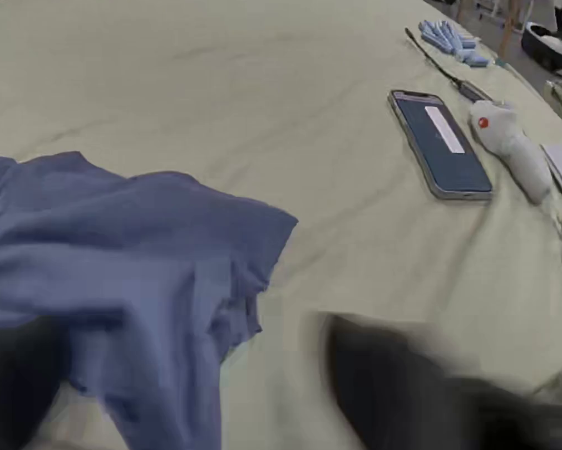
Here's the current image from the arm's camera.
The nearer to the camera, of the spot at pixel <262, 252> and the spot at pixel <350, 151>, is the spot at pixel <262, 252>.
The distance between the lens and the spot at pixel <325, 177> is 0.24 m.
The photo places the spot at pixel <163, 107> at a depth of 0.27 m.
The Euclidean distance from the spot at pixel <163, 107> to the spot at pixel <238, 194> measures 0.13 m.
Along the camera's viewing axis, the spot at pixel <462, 134> is 0.30 m out.
The camera sees the spot at pixel <231, 176> at a depth of 0.23 m.
